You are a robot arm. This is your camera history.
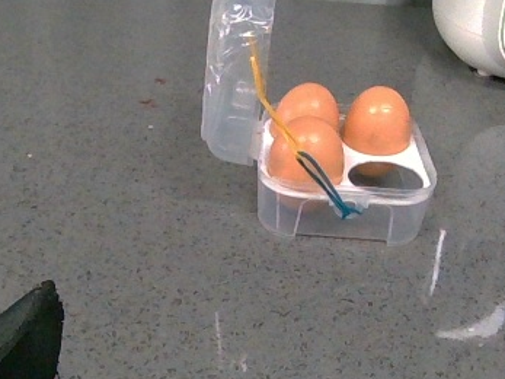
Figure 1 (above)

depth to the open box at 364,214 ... 318 millimeters
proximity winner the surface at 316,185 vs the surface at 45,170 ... The surface at 316,185
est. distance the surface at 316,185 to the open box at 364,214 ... 33 millimeters
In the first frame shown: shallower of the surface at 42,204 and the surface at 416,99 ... The surface at 42,204
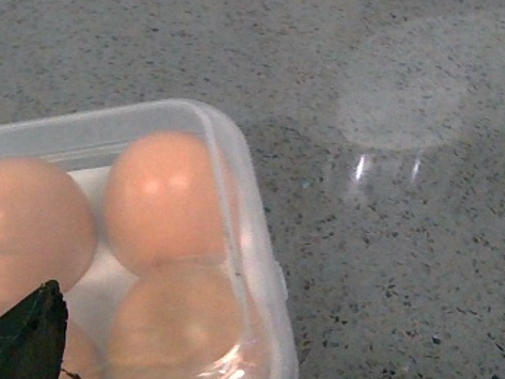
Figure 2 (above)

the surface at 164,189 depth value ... 151 millimeters
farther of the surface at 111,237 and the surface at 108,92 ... The surface at 108,92
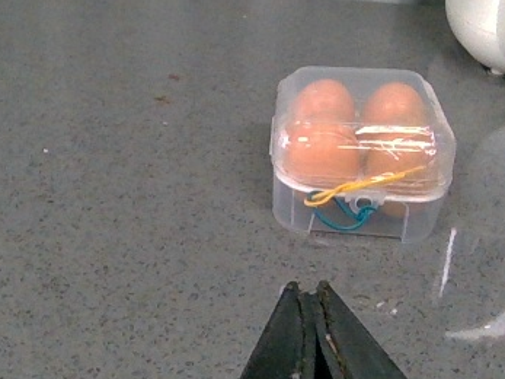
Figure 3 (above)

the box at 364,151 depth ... 309 millimeters
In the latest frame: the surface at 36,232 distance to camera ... 320 millimeters
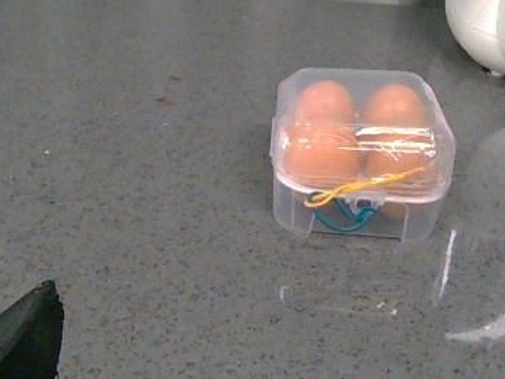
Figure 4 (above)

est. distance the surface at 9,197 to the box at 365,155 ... 212 millimeters
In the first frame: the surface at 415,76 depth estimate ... 544 millimeters
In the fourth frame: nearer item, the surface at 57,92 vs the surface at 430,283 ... The surface at 430,283
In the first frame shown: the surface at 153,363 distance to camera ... 251 millimeters
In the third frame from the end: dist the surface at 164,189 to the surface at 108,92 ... 120 millimeters
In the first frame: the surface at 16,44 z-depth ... 567 millimeters
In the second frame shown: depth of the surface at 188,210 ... 149 millimeters
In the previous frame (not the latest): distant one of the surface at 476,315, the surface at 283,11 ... The surface at 283,11
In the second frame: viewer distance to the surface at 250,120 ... 247 millimeters
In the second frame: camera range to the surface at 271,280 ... 139 millimeters
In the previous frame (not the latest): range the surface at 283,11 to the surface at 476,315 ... 507 millimeters
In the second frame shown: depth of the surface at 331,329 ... 192 millimeters
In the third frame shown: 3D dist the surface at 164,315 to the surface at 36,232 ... 97 millimeters
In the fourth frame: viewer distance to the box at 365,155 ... 307 millimeters
